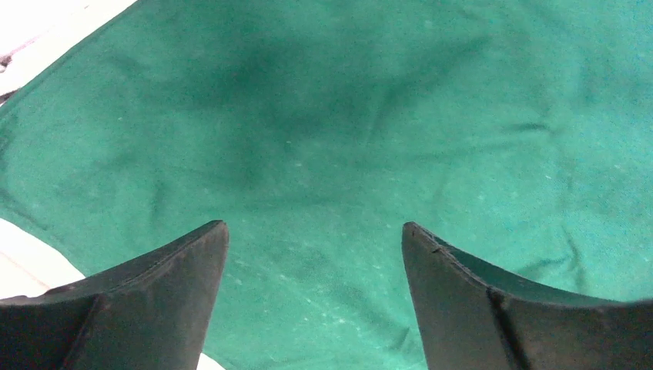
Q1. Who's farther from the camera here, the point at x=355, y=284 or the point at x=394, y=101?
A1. Looks like the point at x=355, y=284.

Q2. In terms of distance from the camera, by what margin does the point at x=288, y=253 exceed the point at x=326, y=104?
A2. 4.5 cm farther.

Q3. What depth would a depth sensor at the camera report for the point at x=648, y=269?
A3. Roughly 27.2 cm from the viewpoint.

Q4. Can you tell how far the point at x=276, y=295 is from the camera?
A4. About 24.6 cm from the camera.

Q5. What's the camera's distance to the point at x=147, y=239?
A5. Estimated at 21.4 cm.

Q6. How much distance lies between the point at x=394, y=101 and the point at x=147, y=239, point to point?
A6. Around 17.6 cm, point to point.

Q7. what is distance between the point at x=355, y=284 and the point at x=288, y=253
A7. approx 5.8 cm

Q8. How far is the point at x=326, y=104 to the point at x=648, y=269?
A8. 30.1 cm

